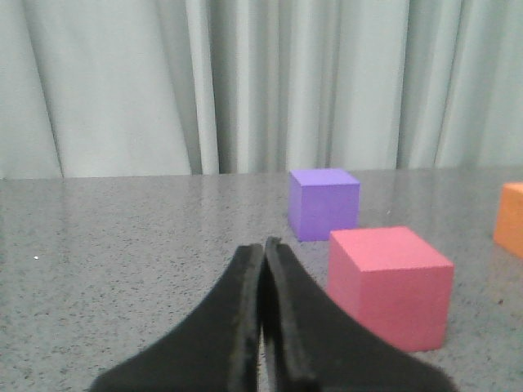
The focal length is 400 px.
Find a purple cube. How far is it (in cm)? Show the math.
Location: (324, 195)
Opposite edges: (288, 204), (358, 204)
Apparent span = 358 - 288 = 70 px
Physical span ≈ 7.6 cm
Depth = focal length · physical span / apparent span = 400 · 7.6 / 70 = 43.4 cm
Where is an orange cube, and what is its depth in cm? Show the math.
Location: (509, 226)
Opposite edges: (508, 183), (508, 251)
Apparent span = 251 - 183 = 68 px
Physical span ≈ 6.6 cm
Depth = focal length · physical span / apparent span = 400 · 6.6 / 68 = 38.8 cm
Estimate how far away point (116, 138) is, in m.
0.628
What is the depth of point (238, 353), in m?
0.065
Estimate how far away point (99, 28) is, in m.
0.581
